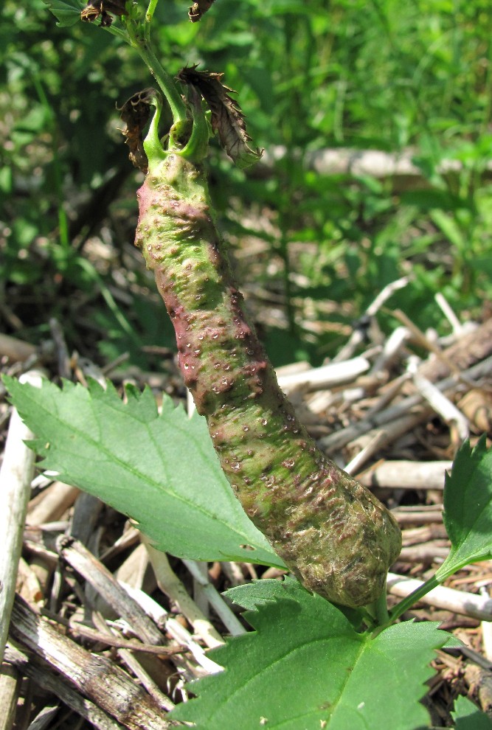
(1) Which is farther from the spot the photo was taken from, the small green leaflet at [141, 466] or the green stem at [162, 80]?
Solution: small green leaflet
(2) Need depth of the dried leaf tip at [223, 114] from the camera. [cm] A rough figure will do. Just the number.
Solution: 18
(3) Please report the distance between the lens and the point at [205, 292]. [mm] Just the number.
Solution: 176
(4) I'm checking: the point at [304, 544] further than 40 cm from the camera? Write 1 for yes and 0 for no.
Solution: 0
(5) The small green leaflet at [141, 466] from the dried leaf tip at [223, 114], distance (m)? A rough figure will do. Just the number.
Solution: 0.07
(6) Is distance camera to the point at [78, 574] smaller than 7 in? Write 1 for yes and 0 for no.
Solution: 0
